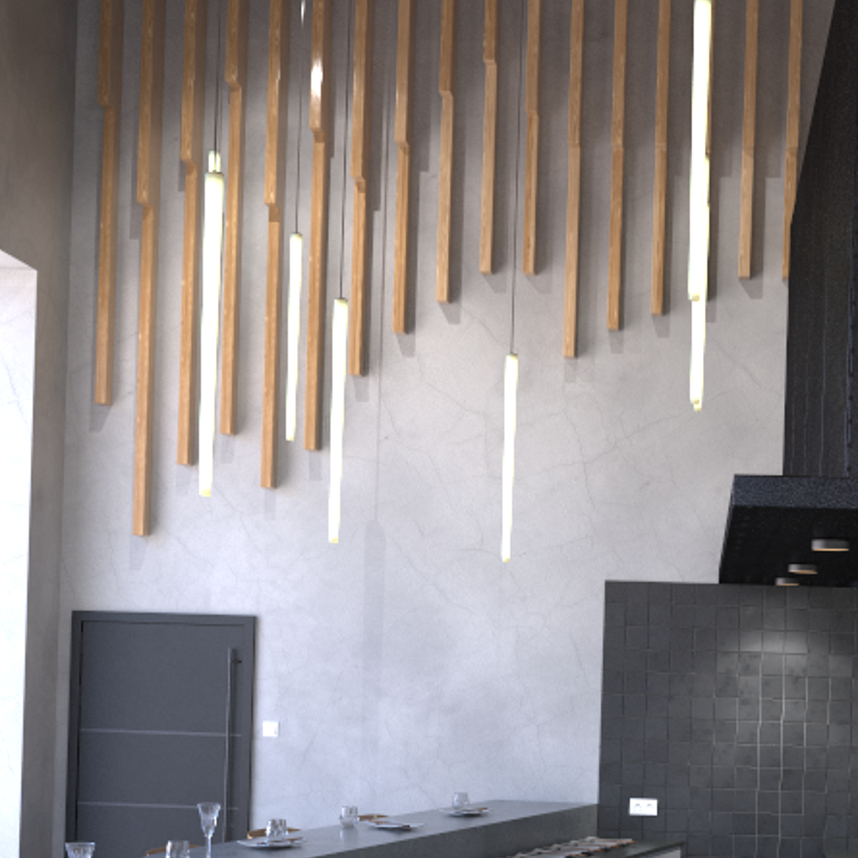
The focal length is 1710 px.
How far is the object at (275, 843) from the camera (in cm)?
692.6
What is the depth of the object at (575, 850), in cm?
849.1
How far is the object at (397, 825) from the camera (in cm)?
773.9
